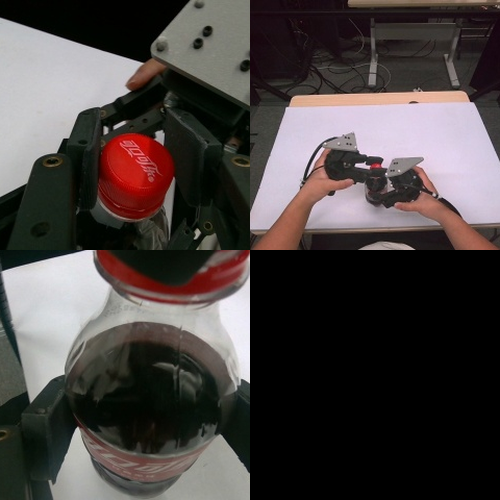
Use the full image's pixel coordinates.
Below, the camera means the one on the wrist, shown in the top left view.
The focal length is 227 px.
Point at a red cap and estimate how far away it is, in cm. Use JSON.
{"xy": [135, 174], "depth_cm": 8.9}
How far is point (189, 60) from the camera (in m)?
0.114
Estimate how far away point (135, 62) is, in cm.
51.7
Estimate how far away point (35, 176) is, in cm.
6.8
